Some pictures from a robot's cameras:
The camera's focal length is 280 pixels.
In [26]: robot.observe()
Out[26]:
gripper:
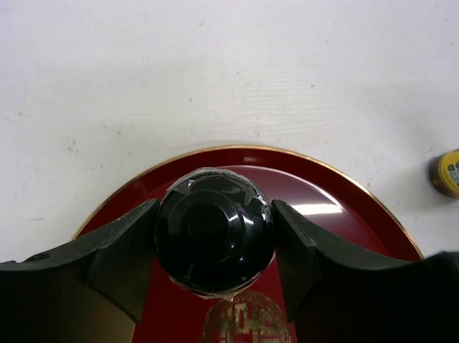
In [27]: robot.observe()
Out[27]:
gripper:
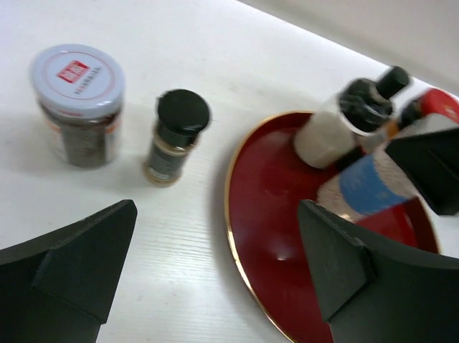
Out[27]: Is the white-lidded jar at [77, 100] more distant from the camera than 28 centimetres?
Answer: nope
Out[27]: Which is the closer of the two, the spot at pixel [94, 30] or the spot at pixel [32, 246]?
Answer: Pretty sure it's the spot at pixel [32, 246].
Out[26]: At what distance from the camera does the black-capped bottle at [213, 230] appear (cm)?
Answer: About 10.8 centimetres.
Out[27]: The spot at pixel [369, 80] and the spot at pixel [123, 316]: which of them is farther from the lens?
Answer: The spot at pixel [369, 80] sits farther back.
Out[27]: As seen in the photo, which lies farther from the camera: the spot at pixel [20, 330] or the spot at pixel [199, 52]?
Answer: That would be the spot at pixel [199, 52].
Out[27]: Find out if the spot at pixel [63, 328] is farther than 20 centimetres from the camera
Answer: nope
